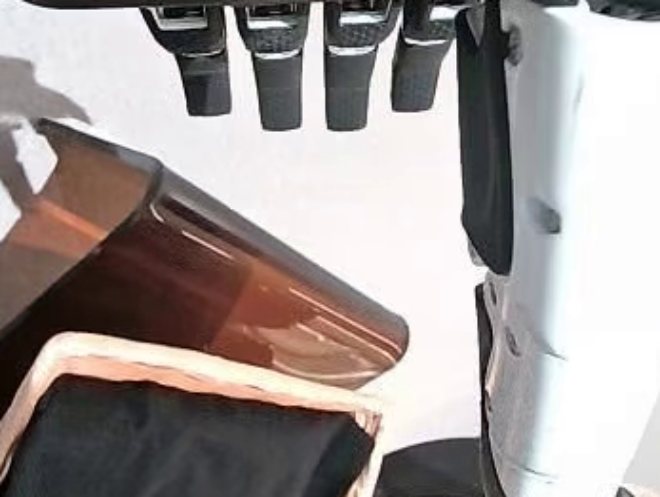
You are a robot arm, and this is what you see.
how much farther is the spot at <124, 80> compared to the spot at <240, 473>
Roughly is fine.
296 mm

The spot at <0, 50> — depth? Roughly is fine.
562 mm

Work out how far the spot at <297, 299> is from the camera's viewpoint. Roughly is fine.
432 mm

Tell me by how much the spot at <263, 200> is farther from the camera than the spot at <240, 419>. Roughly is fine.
457 mm

